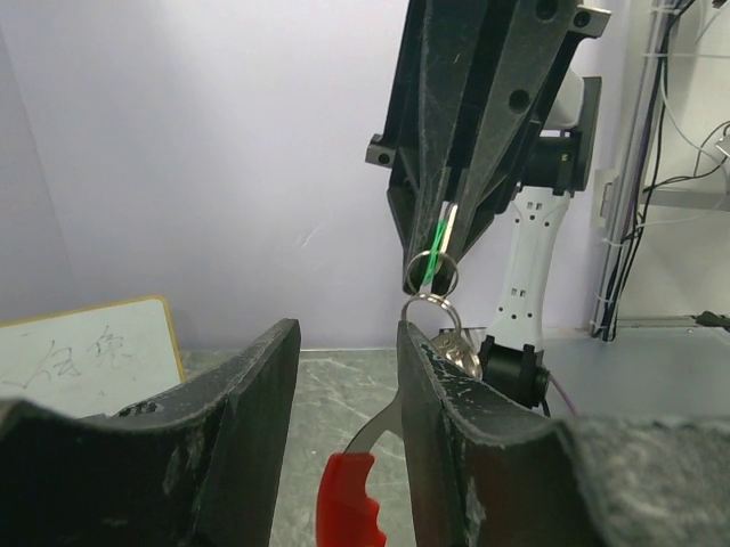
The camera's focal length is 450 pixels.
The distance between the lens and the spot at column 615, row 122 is 28.2 in.
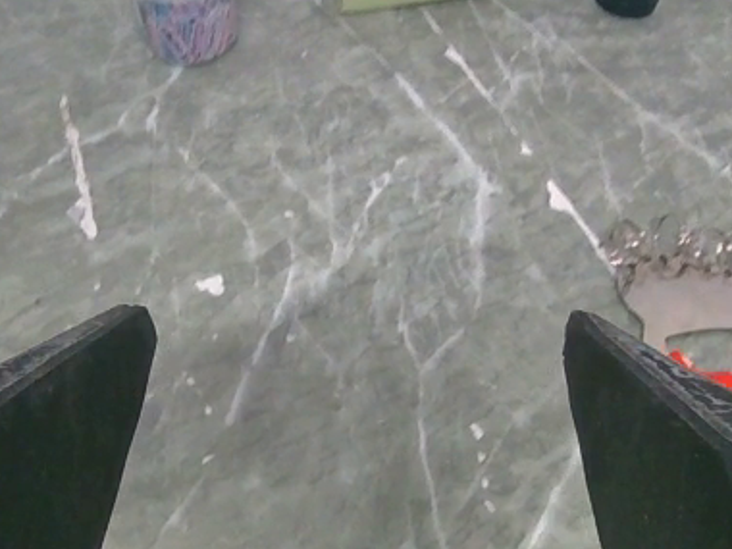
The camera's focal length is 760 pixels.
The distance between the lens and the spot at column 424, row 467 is 11.9 in.
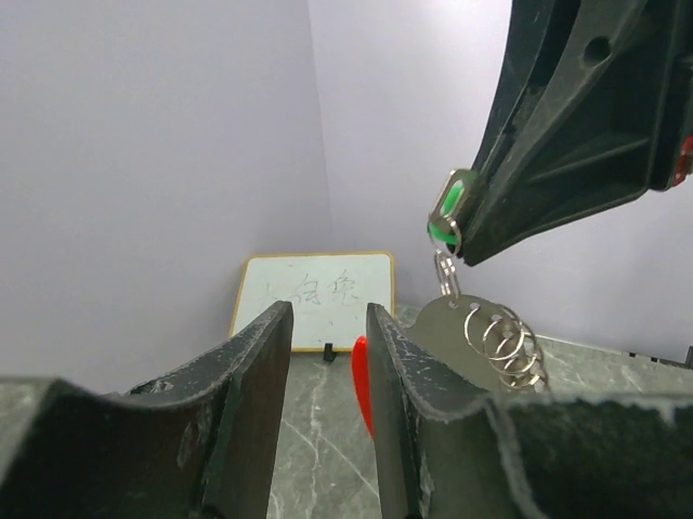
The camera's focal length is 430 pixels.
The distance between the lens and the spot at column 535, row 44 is 5.9 in.
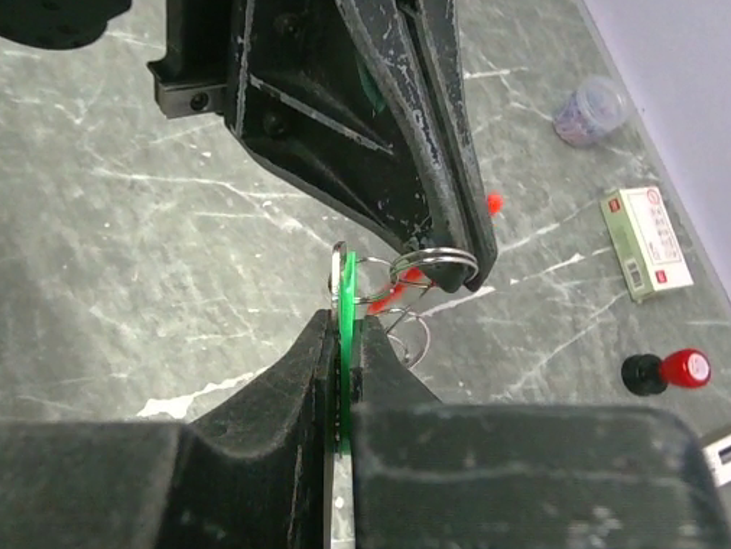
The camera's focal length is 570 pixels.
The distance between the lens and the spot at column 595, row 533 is 1.2 in.
